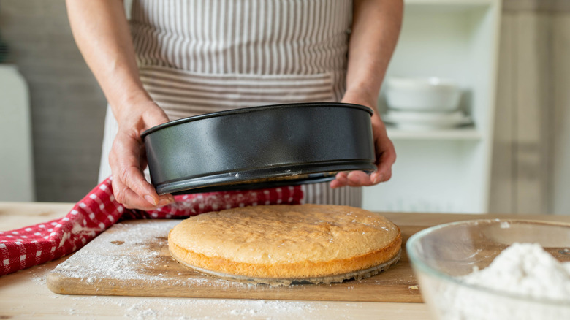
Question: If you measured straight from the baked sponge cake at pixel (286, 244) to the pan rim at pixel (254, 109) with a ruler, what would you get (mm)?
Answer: 159

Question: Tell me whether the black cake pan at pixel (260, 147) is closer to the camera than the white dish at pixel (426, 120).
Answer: yep

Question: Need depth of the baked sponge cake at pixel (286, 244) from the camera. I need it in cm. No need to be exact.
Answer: 83

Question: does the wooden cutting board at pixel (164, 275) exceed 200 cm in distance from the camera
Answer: nope

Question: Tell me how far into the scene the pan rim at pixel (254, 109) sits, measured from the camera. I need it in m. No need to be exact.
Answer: 0.78

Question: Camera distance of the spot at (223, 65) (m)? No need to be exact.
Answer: 1.19

